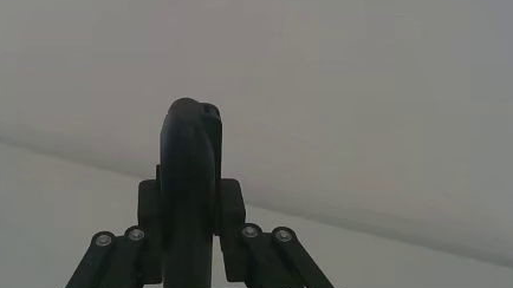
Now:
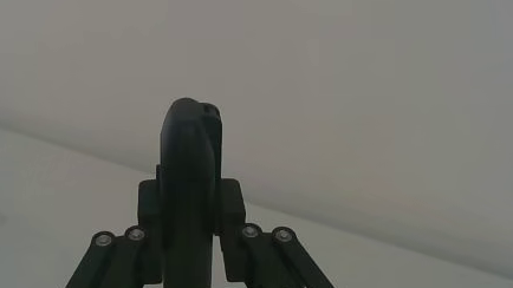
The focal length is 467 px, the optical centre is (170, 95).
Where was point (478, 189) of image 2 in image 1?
[428, 173]
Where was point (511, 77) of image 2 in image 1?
[450, 68]
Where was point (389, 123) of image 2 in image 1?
[346, 115]
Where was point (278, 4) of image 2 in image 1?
[240, 9]
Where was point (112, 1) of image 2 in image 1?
[85, 11]
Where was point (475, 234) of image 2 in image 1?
[428, 214]
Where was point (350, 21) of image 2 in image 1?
[306, 23]
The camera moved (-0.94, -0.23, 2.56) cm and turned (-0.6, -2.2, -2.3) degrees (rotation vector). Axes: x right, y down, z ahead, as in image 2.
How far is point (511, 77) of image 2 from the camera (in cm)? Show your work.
Same point in image 1: (450, 68)
Lens distortion: too large to triangulate
Estimated depth ≈ 33.4 cm
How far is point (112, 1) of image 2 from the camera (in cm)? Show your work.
Same point in image 1: (85, 11)
Lens distortion: small
Without the rotation = (85, 11) rotated by (0.6, 2.2, 2.3) degrees = (107, 3)
Disparity in x = 107 − 112 = -5 px, too small to triangulate
Estimated depth ≈ 49.4 cm
